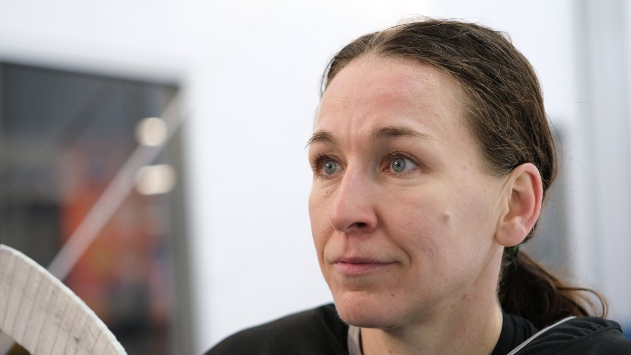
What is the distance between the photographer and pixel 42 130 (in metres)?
2.48

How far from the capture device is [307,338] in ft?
3.56

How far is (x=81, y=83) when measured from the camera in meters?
2.56

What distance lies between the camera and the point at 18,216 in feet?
7.81

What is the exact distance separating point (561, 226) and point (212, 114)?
260cm

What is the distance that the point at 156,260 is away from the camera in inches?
110

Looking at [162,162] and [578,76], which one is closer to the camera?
[162,162]

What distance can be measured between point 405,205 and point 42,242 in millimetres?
1896

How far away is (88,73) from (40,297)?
177 centimetres

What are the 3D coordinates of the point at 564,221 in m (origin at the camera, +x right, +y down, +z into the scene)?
(1.66, 0.29, 4.66)

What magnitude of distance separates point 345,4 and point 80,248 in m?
1.63

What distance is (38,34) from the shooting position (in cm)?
233

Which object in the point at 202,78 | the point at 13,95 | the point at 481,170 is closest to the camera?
the point at 481,170

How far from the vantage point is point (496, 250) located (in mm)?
970

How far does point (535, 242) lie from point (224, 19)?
1776mm

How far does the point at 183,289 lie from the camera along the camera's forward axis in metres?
2.84

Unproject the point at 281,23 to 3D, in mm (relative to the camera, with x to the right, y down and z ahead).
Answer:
(-148, -662, 3091)

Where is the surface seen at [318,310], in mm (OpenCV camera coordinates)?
(5, 217, 1150)

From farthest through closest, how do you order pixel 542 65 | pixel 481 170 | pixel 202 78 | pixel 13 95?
pixel 542 65 → pixel 202 78 → pixel 13 95 → pixel 481 170

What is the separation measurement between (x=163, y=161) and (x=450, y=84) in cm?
200

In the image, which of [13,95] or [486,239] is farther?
[13,95]

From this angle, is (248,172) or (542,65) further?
(542,65)

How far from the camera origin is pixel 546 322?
113cm
